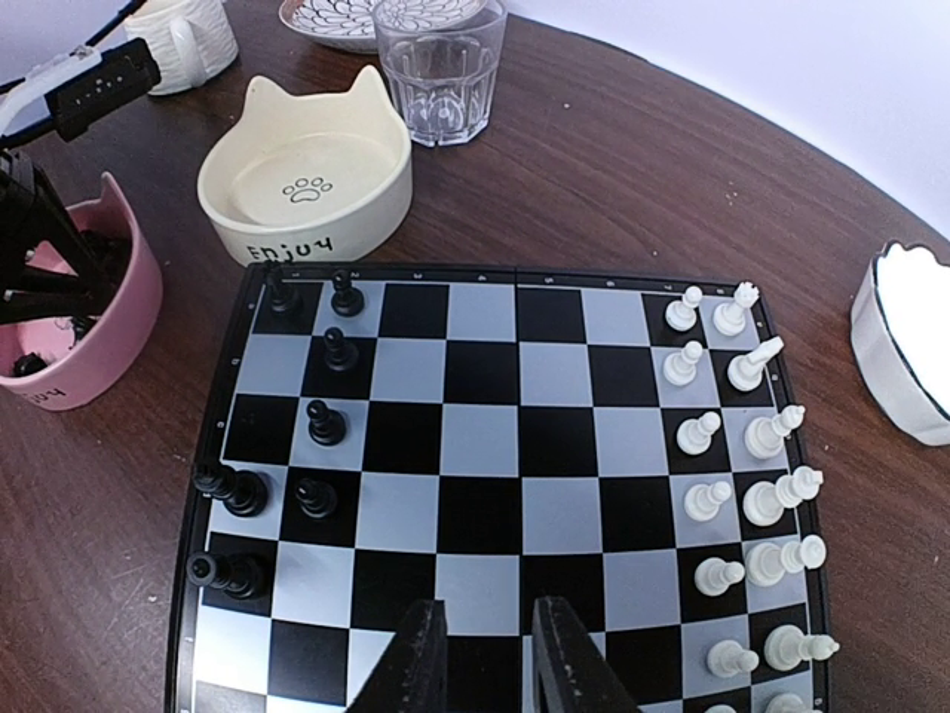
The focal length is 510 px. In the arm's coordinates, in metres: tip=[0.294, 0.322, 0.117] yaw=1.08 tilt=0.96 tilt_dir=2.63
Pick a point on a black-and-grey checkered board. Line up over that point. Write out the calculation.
Black-and-grey checkered board: pixel (509, 468)
Spot straight below the gripper: (484, 625)
Gap right in the image ≈ 0.011 m
Gap up in the image ≈ 0.062 m
Image right, in the arm's axes = (cos(yaw), sin(yaw)) = (cos(1.08), sin(1.08)) = (0.471, 0.882)
Image up, in the arm's axes = (-sin(yaw), cos(yaw)) = (-0.882, 0.471)
Move = gap right * image right + gap up * image up = 0.011 * (0.471, 0.882) + 0.062 * (-0.882, 0.471) = (-0.050, 0.039) m
New position = tip + move = (0.294, 0.322) + (-0.050, 0.039) = (0.244, 0.361) m
Length of the move = sqrt((-0.050)^2 + 0.039^2) = 0.063 m
Lined up before the move (within 0.02 m)? 0.063 >= 0.02, so no
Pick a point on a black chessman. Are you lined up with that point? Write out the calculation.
Black chessman: pixel (239, 575)
Spot straight below the gripper: (484, 625)
Gap right in the image ≈ -0.090 m
Gap up in the image ≈ 0.012 m
Image right, in the arm's axes = (cos(yaw), sin(yaw)) = (cos(1.08), sin(1.08)) = (0.471, 0.882)
Image up, in the arm's axes = (-sin(yaw), cos(yaw)) = (-0.882, 0.471)
Move = gap right * image right + gap up * image up = -0.090 * (0.471, 0.882) + 0.012 * (-0.882, 0.471) = (-0.053, -0.074) m
New position = tip + move = (0.294, 0.322) + (-0.053, -0.074) = (0.241, 0.248) m
Length of the move = sqrt((-0.053)^2 + (-0.074)^2) = 0.091 m
Lined up (within 0.02 m)? 0.091 >= 0.02, so no
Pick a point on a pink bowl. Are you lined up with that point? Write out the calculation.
Pink bowl: pixel (83, 370)
Spot straight below the gripper: (484, 625)
Gap right in the image ≈ -0.201 m
Gap up in the image ≈ 0.097 m
Image right, in the arm's axes = (cos(yaw), sin(yaw)) = (cos(1.08), sin(1.08)) = (0.471, 0.882)
Image up, in the arm's axes = (-sin(yaw), cos(yaw)) = (-0.882, 0.471)
Move = gap right * image right + gap up * image up = -0.201 * (0.471, 0.882) + 0.097 * (-0.882, 0.471) = (-0.180, -0.132) m
New position = tip + move = (0.294, 0.322) + (-0.180, -0.132) = (0.114, 0.190) m
Length of the move = sqrt((-0.180)^2 + (-0.132)^2) = 0.223 m
Lined up (within 0.02 m)? 0.223 >= 0.02, so no
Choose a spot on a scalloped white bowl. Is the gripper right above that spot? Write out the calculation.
Scalloped white bowl: pixel (901, 303)
Spot straight below the gripper: (484, 625)
Gap right in the image ≈ 0.285 m
Gap up in the image ≈ 0.158 m
Image right, in the arm's axes = (cos(yaw), sin(yaw)) = (cos(1.08), sin(1.08)) = (0.471, 0.882)
Image up, in the arm's axes = (-sin(yaw), cos(yaw)) = (-0.882, 0.471)
Move = gap right * image right + gap up * image up = 0.285 * (0.471, 0.882) + 0.158 * (-0.882, 0.471) = (-0.005, 0.326) m
New position = tip + move = (0.294, 0.322) + (-0.005, 0.326) = (0.289, 0.648) m
Length of the move = sqrt((-0.005)^2 + 0.326^2) = 0.326 m
Lined up (within 0.02 m)? 0.326 >= 0.02, so no
